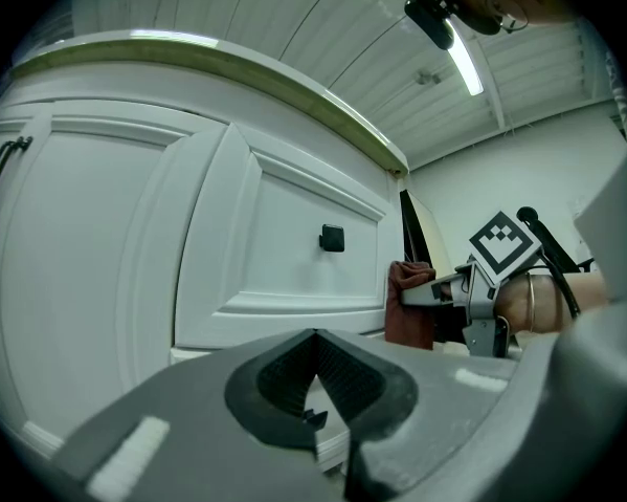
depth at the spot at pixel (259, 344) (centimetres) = 8.2
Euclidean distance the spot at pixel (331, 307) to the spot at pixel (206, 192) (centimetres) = 17.4
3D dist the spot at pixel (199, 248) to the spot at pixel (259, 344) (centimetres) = 8.8
